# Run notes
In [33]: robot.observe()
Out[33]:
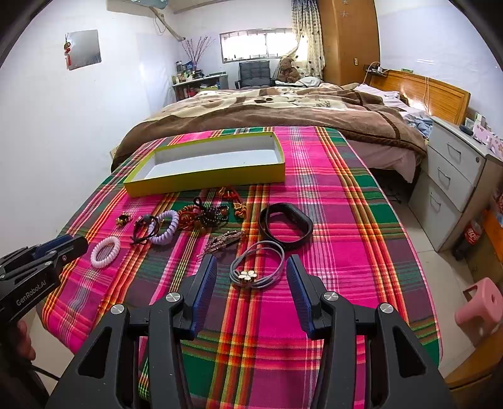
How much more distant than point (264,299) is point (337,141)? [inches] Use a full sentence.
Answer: The distance from the camera to point (337,141) exceeds that to point (264,299) by 9.8 inches.
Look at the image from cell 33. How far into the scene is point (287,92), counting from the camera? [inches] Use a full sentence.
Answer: From the lens, point (287,92) is about 50.5 inches away.
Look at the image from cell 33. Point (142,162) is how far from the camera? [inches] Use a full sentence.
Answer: The depth at point (142,162) is 13.9 inches.
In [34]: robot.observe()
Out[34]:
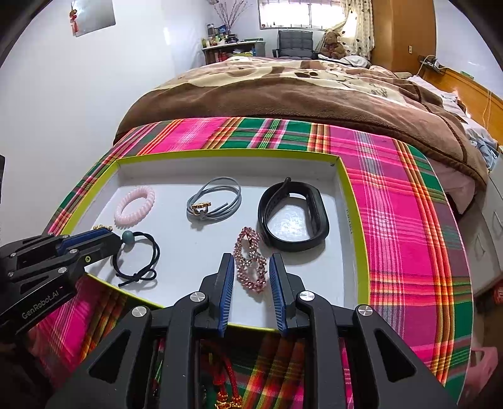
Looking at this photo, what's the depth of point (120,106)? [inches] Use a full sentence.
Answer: Point (120,106) lies at roughly 45.1 inches from the camera.
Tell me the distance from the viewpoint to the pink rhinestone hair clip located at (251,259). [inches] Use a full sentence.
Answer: Along the camera's viewing axis, the pink rhinestone hair clip located at (251,259) is 5.3 inches out.
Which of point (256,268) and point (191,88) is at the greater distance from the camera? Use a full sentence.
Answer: Between point (256,268) and point (191,88), the one lying at greater depth is point (191,88).
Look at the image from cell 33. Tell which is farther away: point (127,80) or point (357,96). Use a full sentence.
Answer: Measured from the camera, the farther of point (127,80) and point (357,96) is point (127,80).
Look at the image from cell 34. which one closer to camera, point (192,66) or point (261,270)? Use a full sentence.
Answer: From the camera's viewpoint, the closer of point (192,66) and point (261,270) is point (261,270).
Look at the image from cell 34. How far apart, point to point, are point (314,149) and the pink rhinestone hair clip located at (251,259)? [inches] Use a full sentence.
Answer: The Euclidean distance from point (314,149) to the pink rhinestone hair clip located at (251,259) measures 6.6 inches.
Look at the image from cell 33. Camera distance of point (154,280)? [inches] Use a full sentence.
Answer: Looking through the camera, point (154,280) is about 7.1 inches away.
